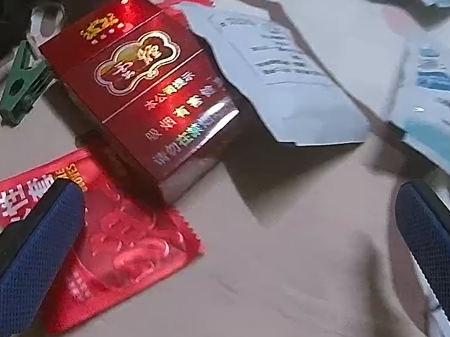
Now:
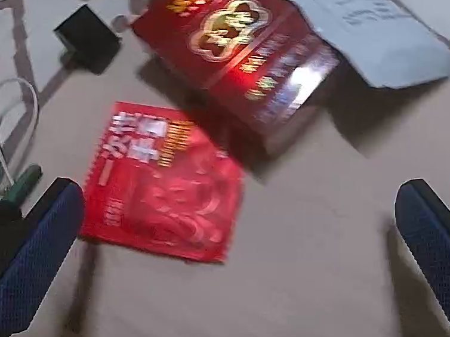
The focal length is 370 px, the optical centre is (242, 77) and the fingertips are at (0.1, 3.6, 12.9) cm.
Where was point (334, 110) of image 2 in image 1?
[232, 163]
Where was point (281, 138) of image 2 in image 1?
[177, 184]
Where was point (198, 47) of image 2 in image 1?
[102, 78]
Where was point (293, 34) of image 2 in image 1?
[201, 74]
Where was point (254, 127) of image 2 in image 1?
[149, 169]
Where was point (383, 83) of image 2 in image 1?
[289, 138]
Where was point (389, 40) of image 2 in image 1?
[300, 95]
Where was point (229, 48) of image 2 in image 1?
[133, 82]
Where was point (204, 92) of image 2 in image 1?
[102, 126]
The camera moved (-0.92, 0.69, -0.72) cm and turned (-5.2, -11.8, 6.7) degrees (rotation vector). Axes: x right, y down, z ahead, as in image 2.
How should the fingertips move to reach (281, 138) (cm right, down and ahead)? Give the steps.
In image 1: (177, 184)
Lens distortion: too large to triangulate
Estimated depth ≈ 13.4 cm
Right of the camera = (x - centre x) × depth / focal length = (281 - 242) × 13.4 / 370 = 1.4 cm
Down from the camera = (y - centre y) × depth / focal length = (138 - 77) × 13.4 / 370 = 2.2 cm
From the fingertips = (right, down, depth) - fingertips = (1.4, 2.2, 13.4) - (0.1, 3.6, 12.9) = (1.3, -1.4, 0.5) cm
Would closing now pinch that exact spot? maybe
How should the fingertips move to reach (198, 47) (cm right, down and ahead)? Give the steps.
In image 1: (102, 78)
Lens distortion: too large to triangulate
Estimated depth ≈ 15.2 cm
Right of the camera = (x - centre x) × depth / focal length = (198 - 242) × 15.2 / 370 = -1.8 cm
Down from the camera = (y - centre y) × depth / focal length = (47 - 77) × 15.2 / 370 = -1.2 cm
From the fingertips = (right, down, depth) - fingertips = (-1.8, -1.2, 15.2) - (0.1, 3.6, 12.9) = (-1.9, -4.8, 2.3) cm
Would closing now pinch that exact spot? no
